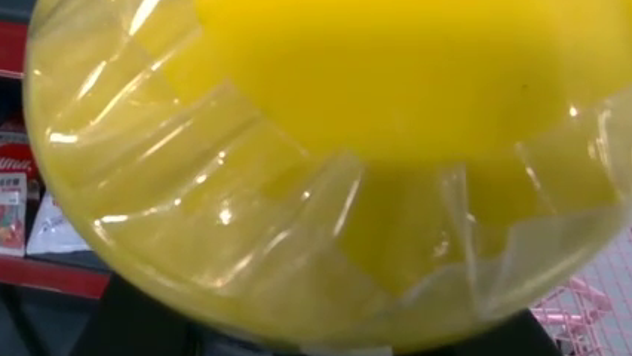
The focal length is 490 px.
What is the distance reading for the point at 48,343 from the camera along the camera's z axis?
0.960 m

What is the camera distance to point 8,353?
0.936 metres

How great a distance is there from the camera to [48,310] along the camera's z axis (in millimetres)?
985

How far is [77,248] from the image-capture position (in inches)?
25.73

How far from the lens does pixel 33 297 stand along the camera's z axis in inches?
38.94

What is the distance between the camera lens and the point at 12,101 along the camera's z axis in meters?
0.768

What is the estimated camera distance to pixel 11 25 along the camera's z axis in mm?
323

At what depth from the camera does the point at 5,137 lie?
2.380 feet

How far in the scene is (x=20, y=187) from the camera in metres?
0.663
